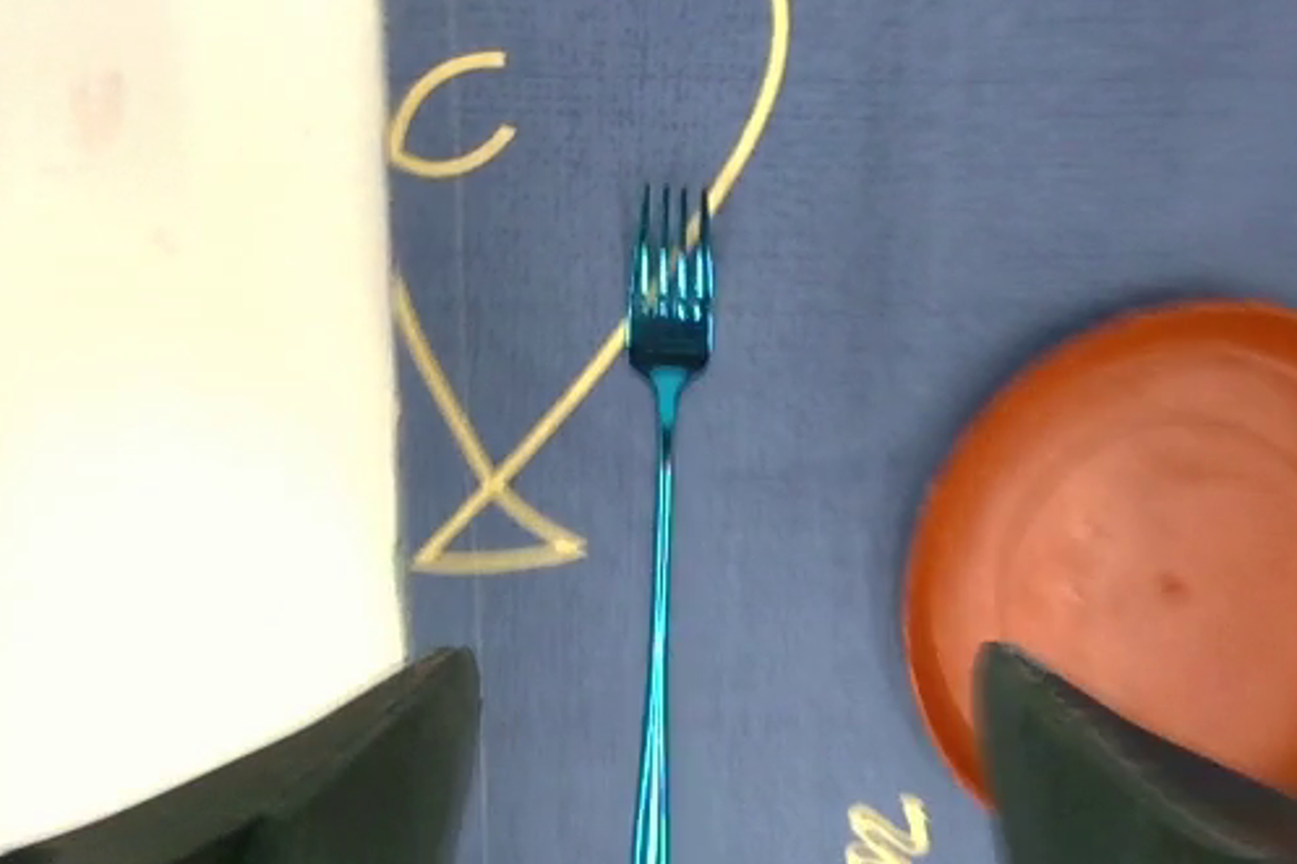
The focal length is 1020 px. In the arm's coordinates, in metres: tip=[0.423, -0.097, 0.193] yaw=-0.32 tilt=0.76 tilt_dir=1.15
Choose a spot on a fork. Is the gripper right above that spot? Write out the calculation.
Fork: pixel (664, 591)
Spot straight below the gripper: (681, 541)
Gap right in the picture ~ -0.006 m
Gap up in the picture ~ -0.015 m
Picture right, in the arm's axes = (cos(yaw), sin(yaw)) = (cos(-0.32), sin(-0.32)) = (0.949, -0.315)
Picture up, in the arm's axes = (-sin(yaw), cos(yaw)) = (0.315, 0.949)
Move = gap right * picture right + gap up * picture up = -0.006 * (0.949, -0.315) + (-0.015) * (0.315, 0.949) = (-0.010, -0.012) m
Target = tip + move = (0.423, -0.097) + (-0.010, -0.012) = (0.413, -0.109) m
Distance to move = sqrt((-0.010)**2 + (-0.012)**2) = 0.016 m
Lined up (within 0.02 m)? 0.016 < 0.02, so yes
